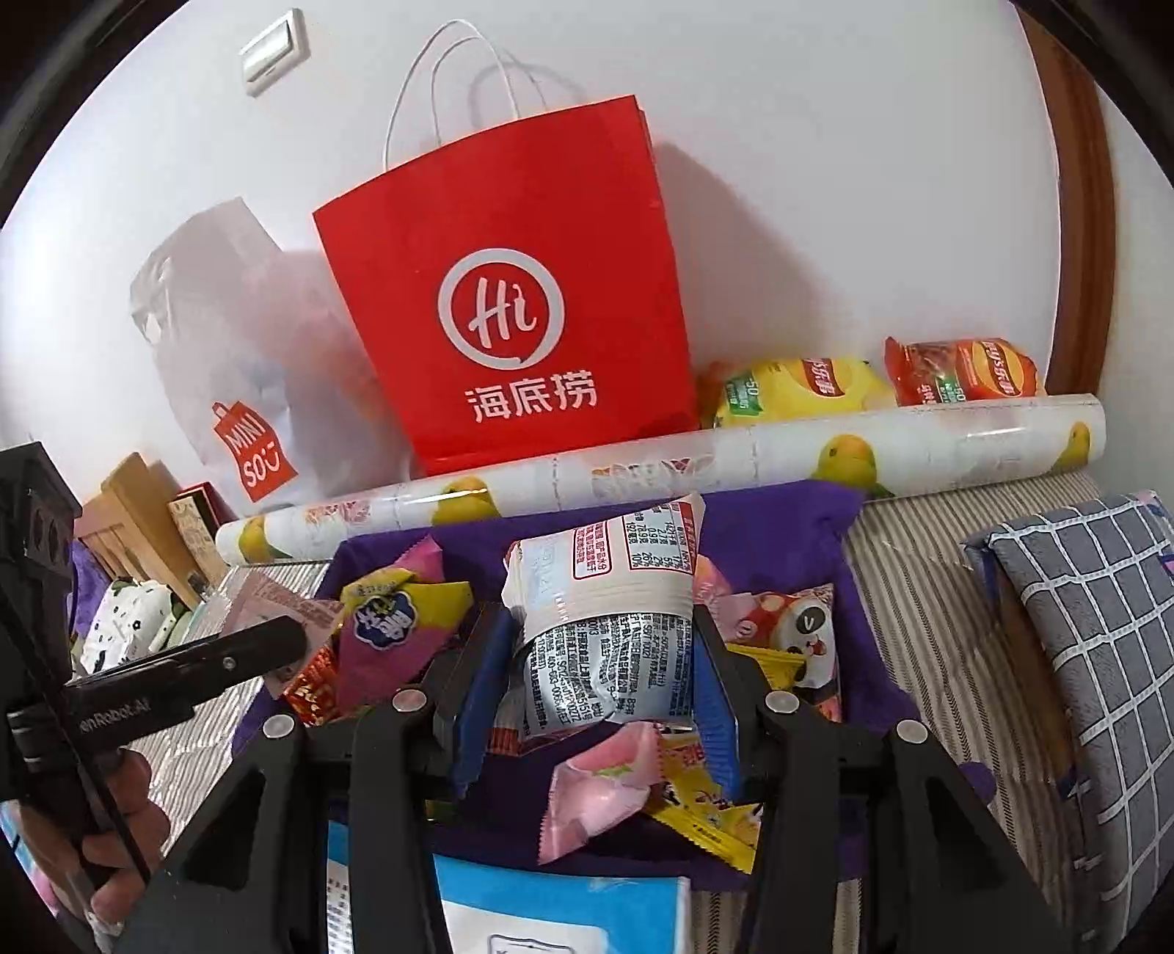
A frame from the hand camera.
Sliding the white-silver packet over to the yellow wrapper would move it in the image in this vertical direction: down.
The vertical direction in the picture that takes the pink candy to the white-silver packet is up.
